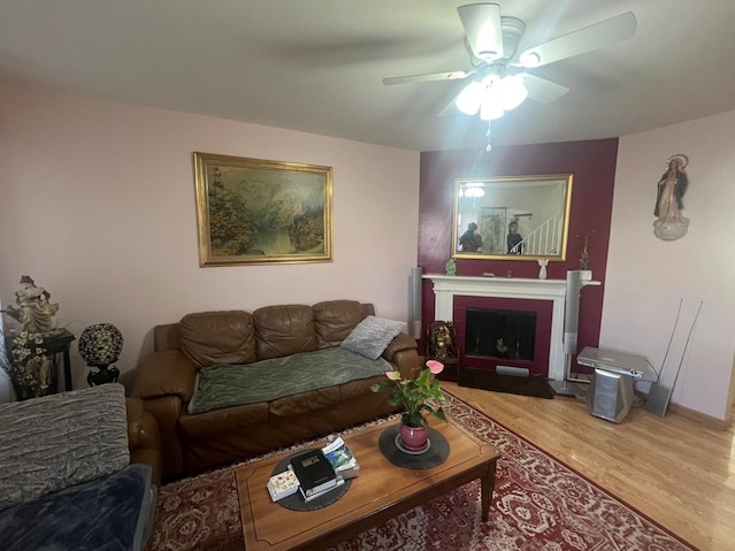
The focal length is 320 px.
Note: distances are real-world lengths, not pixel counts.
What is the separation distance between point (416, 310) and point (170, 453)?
2503mm

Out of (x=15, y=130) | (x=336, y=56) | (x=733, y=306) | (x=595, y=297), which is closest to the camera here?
(x=336, y=56)

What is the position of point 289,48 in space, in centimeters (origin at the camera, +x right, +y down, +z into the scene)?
(-41, -118, 167)

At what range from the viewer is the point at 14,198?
2.18m

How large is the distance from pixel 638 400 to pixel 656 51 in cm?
287

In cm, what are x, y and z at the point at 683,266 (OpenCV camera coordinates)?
(272, -8, 277)

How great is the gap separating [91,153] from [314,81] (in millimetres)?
1757

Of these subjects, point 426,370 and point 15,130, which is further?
point 15,130

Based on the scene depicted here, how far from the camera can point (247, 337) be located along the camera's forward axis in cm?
279

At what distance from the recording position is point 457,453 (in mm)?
1641

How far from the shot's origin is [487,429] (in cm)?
255

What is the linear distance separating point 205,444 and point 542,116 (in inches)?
134

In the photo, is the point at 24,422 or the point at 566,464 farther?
the point at 566,464

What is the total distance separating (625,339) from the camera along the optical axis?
3.17m

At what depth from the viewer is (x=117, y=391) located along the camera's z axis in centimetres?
176

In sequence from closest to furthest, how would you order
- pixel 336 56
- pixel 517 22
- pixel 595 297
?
pixel 517 22 < pixel 336 56 < pixel 595 297

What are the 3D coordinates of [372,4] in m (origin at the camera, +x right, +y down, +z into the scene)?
(0.02, -1.13, 1.33)

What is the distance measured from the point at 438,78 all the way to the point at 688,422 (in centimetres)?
337

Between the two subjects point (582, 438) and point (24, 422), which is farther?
point (582, 438)

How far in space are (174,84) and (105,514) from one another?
2.34 meters

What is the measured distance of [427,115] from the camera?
2538mm

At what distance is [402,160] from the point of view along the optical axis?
366cm

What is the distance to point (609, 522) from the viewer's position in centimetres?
172
